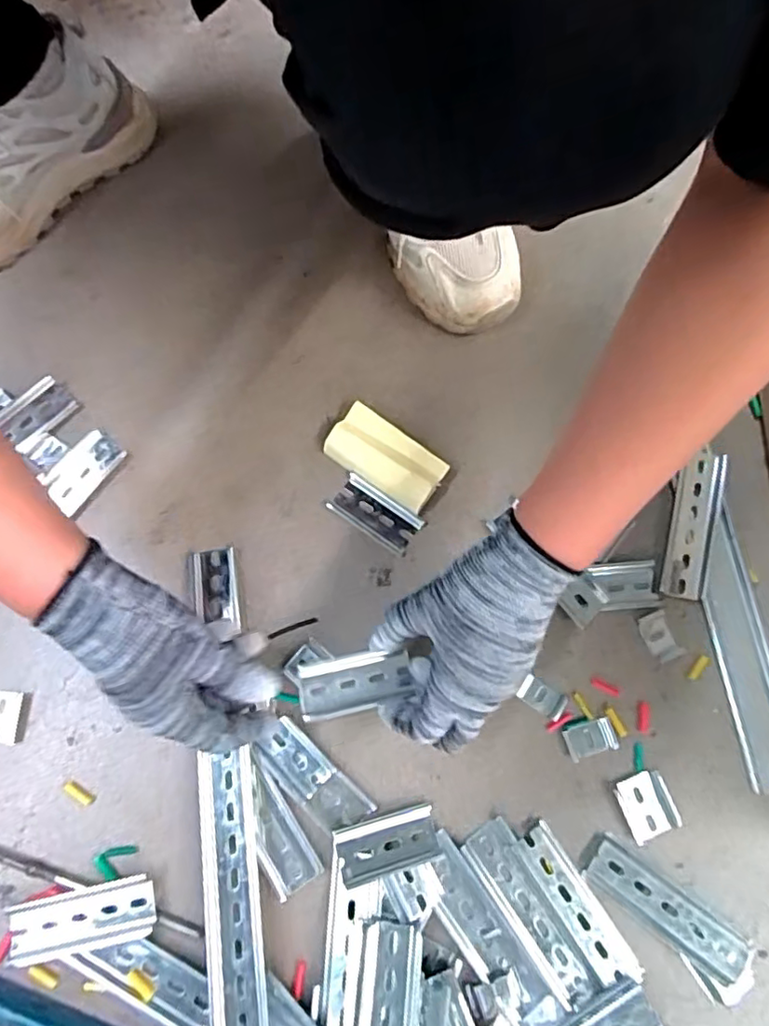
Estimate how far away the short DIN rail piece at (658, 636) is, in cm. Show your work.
Opposite edges: (647, 614), (671, 660)
Actual size ≈ 4.0 cm
Apparent size = sqrt((671 - 647)^2 + (660 - 614)^2) = 52 px
Focal length ≈ 590 px
Distance from the camera = focal length * actual size / apparent size = 590 * 4.0 / 52 = 45.4 cm
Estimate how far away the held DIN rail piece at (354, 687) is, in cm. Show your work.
Opposite edges: (297, 695), (410, 672)
Actual size ≈ 7.7 cm
Apparent size = sqrt((410 - 297)^2 + (695 - 672)^2) = 115 px
Distance from the camera = focal length * actual size / apparent size = 590 * 7.7 / 115 = 39.5 cm
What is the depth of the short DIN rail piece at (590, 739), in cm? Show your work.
Opposite edges: (564, 745), (614, 729)
Actual size ≈ 3.8 cm
Apparent size = sqrt((614 - 564)^2 + (745 - 729)^2) = 52 px
Distance from the camera = focal length * actual size / apparent size = 590 * 3.8 / 52 = 43.1 cm
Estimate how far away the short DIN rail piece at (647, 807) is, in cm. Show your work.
Opposite edges: (632, 774), (661, 835)
Actual size ≈ 4.9 cm
Apparent size = sqrt((661 - 632)^2 + (835 - 774)^2) = 68 px
Distance from the camera = focal length * actual size / apparent size = 590 * 4.9 / 68 = 42.5 cm
